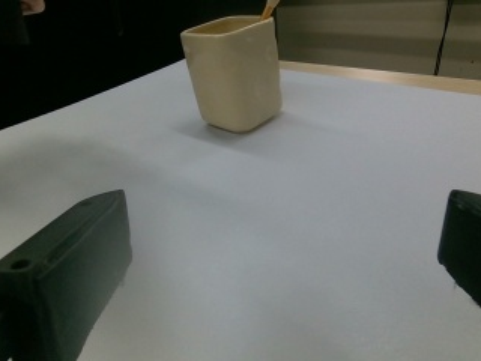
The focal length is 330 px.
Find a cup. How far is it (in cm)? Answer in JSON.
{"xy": [233, 71], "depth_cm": 32.6}
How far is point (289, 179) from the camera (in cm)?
28.9
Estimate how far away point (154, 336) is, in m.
0.186
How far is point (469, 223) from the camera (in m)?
0.075
